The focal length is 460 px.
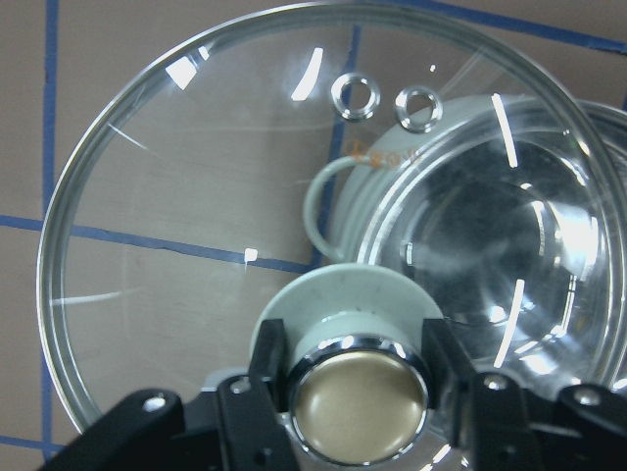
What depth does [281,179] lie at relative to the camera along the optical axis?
402 mm

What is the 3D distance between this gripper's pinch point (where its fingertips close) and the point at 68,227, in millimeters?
117

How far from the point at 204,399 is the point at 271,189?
30.7 cm

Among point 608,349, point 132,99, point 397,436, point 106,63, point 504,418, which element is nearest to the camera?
point 504,418

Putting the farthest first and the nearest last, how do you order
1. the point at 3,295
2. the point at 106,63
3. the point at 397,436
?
the point at 3,295 > the point at 106,63 > the point at 397,436

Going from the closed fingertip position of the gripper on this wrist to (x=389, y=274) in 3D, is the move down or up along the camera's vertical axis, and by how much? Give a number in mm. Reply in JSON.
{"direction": "up", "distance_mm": 26}

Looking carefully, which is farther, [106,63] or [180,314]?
[180,314]

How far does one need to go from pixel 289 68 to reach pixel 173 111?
0.10 meters

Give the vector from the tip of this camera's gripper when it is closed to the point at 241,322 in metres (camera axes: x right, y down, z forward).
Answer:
(-0.086, 0.044, 0.270)

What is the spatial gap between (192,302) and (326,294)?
307mm

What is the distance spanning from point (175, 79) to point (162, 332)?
0.29 metres

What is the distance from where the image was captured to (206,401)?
107 millimetres

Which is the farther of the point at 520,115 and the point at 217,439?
the point at 520,115

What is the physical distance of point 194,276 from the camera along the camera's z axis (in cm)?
42.1

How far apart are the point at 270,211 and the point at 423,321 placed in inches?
10.98

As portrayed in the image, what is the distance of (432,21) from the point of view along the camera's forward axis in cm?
17.0

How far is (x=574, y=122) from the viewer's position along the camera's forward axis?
180 mm

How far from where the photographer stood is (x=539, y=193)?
20.0 cm

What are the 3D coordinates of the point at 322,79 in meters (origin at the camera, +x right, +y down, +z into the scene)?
(0.001, -0.127, 0.380)

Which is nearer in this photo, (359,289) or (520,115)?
(359,289)

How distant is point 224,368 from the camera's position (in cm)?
42.7

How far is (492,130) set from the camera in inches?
7.49

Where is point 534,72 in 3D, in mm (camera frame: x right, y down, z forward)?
(82, -62, 176)

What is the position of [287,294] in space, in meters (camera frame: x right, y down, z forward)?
(-0.011, 0.019, 0.147)

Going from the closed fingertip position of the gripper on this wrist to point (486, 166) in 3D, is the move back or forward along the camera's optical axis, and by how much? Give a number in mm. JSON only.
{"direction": "forward", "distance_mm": 40}

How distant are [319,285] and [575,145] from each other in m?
0.12

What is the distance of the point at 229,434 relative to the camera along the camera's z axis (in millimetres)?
86
